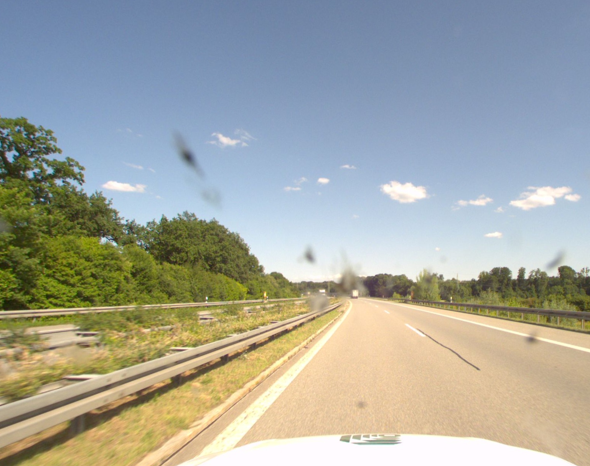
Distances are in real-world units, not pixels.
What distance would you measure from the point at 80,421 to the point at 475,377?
5.75m

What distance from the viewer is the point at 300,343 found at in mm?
11253

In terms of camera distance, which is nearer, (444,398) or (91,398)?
(91,398)

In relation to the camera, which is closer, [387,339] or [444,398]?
[444,398]

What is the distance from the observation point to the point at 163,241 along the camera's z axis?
65822 mm

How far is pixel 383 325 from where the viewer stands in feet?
58.9

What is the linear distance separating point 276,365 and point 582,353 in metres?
7.35

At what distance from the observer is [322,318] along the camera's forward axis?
21724 mm

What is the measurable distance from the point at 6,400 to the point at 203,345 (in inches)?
112

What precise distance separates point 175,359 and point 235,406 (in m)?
1.02

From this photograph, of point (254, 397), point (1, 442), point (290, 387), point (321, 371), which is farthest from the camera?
point (321, 371)

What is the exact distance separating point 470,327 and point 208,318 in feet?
36.9

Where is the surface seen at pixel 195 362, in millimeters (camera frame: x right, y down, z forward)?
(-1454, 1933, 5737)

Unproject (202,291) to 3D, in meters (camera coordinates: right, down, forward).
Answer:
(-9.79, 6.49, 43.00)

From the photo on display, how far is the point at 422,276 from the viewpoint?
64.2m

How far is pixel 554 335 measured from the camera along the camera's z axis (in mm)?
11192

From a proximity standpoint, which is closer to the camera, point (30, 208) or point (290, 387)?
point (290, 387)

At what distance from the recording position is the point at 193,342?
618 cm

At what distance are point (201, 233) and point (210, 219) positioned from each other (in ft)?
30.6

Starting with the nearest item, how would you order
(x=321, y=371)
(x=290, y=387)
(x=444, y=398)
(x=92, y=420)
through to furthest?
(x=92, y=420) < (x=444, y=398) < (x=290, y=387) < (x=321, y=371)

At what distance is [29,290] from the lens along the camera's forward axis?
74.1ft

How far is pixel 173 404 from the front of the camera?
481cm

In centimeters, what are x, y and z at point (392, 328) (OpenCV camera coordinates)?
(443, 423, 1600)
